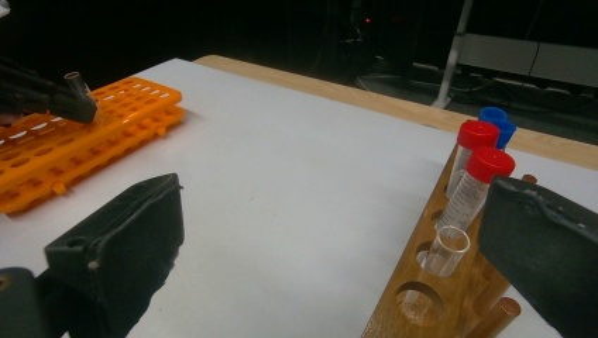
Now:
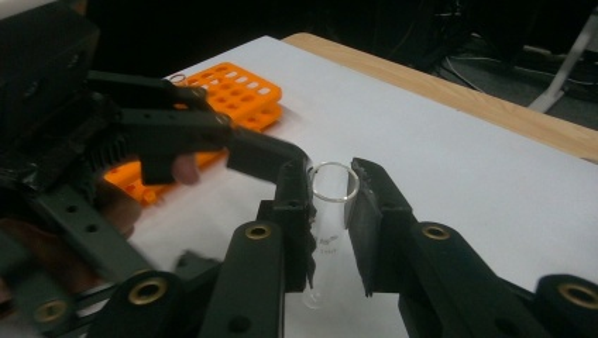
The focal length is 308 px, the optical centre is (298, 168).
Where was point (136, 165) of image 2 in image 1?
[41, 159]
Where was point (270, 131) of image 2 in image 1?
[174, 129]
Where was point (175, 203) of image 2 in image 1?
[85, 194]
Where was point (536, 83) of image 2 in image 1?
[431, 93]
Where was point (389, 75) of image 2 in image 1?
[284, 82]
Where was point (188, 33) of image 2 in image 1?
[103, 64]
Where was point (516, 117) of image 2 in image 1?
[379, 104]
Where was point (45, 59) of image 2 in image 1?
moved
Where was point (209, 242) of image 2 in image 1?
hidden
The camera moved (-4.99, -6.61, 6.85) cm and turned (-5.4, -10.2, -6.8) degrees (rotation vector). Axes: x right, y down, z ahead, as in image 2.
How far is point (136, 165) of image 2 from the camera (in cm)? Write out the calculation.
In image 1: (41, 159)
Lens distortion: small
Corrected for the turn = (41, 159) rotated by (5.4, 10.2, 6.8) degrees = (125, 108)
Parallax in y = 108 - 165 = -57 px
Pixels from centre = 108 - 168 = -60 px
Depth = (focal length * move down - pixels from centre * move ahead) / parallax = (308 * (-6.61) - (-60) * 6.85) / (-57) = (-2035.88 - (-411)) / (-57) = -1624.88 / (-57) = 28.5 cm
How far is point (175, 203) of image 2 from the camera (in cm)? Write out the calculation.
In image 1: (85, 194)
Lens distortion: small
Corrected for the turn = (85, 194) rotated by (5.4, 10.2, 6.8) degrees = (158, 144)
Parallax in y = 144 - 203 = -59 px
Pixels from centre = 144 - 168 = -24 px
Depth = (focal length * move down - pixels from centre * move ahead) / parallax = (308 * (-6.61) - (-24) * 6.85) / (-59) = (-2035.88 - (-164.4)) / (-59) = -1871.48 / (-59) = 31.7 cm
